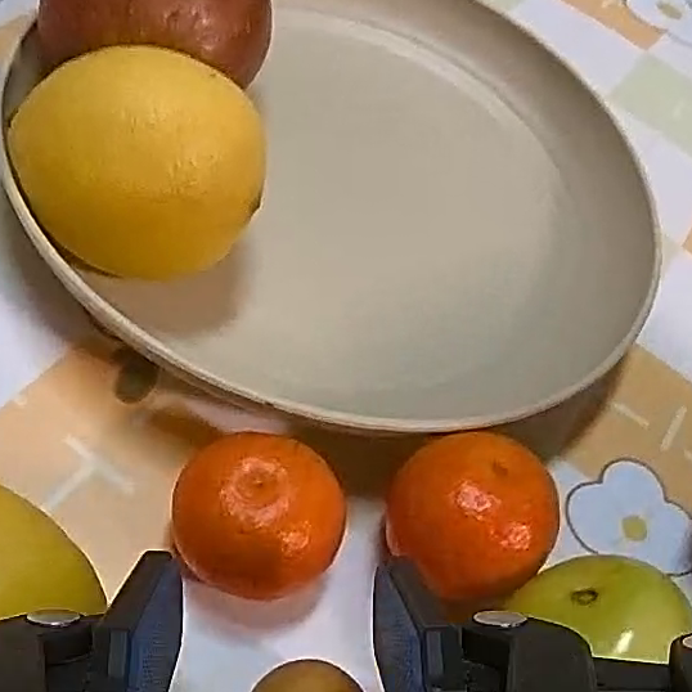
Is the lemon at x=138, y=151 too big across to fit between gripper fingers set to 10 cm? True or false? False
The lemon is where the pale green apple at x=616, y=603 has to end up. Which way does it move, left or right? Left
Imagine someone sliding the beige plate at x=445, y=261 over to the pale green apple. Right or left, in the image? Right
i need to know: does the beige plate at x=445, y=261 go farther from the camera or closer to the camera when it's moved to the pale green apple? Closer
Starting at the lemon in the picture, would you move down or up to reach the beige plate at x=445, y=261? Down
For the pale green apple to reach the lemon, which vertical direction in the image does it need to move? Up
